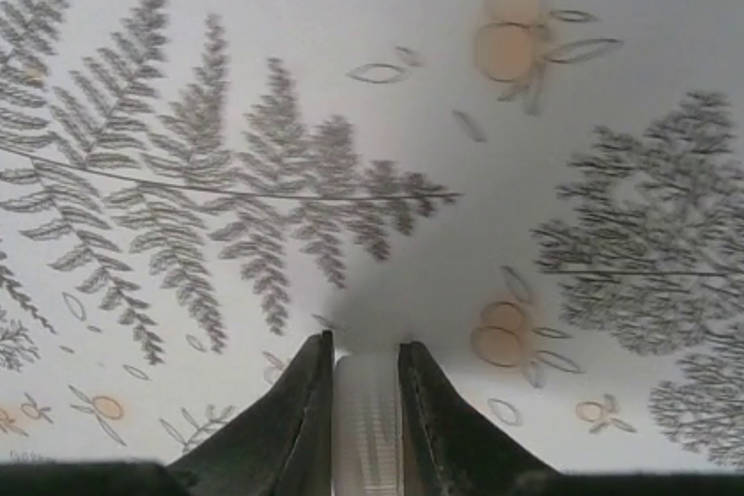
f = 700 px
What's the distance from the claw tips to the small ribbed white cap seen at (371, 434)?

~0.017 metres.

